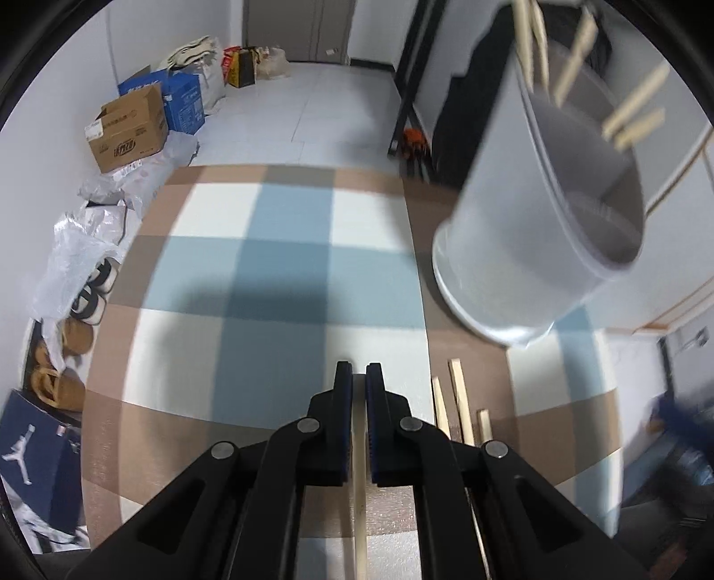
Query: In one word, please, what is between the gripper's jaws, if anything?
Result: Chopstick
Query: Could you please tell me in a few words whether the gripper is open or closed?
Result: Nearly closed
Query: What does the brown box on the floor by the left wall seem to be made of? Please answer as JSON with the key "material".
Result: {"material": "cardboard"}
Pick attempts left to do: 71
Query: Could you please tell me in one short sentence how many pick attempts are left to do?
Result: There are 71 pick attempts left to do.
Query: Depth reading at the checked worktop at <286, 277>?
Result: about 17.2 centimeters
